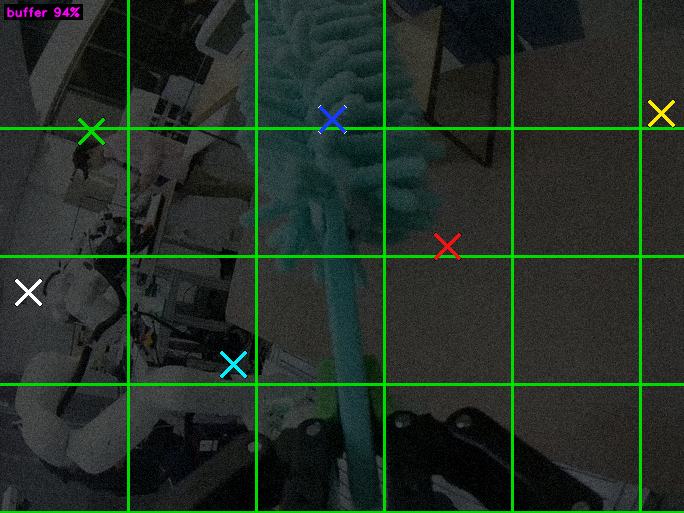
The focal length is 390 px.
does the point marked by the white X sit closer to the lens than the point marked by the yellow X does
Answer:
No
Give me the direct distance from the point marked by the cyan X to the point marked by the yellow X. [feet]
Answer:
8.7 ft
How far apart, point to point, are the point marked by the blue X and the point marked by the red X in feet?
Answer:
1.5 ft
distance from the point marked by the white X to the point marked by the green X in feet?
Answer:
9.2 ft
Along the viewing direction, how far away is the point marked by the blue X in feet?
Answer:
0.5 ft
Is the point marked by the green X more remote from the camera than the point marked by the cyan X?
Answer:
Yes
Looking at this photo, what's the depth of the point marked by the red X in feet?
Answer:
1.9 ft
